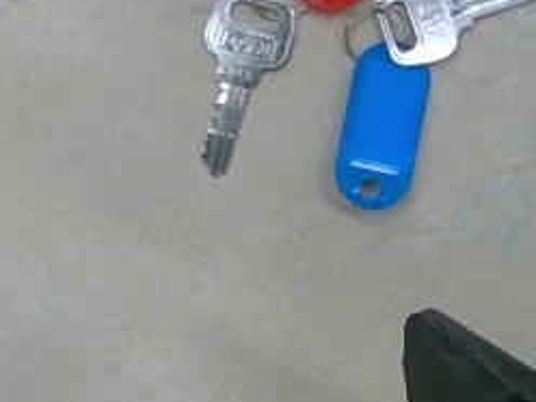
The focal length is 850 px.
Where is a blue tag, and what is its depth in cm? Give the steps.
Pixel: (390, 96)
Edge pixels: (367, 209), (395, 65)
Size in the image = sqrt((395 - 367)**2 + (209 - 65)**2) = 147 px
True size ~ 4.2 cm
Distance from the camera = focal length * true size / size in the image = 850 * 4.2 / 147 = 24.3 cm
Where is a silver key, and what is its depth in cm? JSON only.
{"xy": [437, 11], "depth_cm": 23.8}
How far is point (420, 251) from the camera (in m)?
0.249
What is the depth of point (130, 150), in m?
0.252
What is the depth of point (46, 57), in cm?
25.1
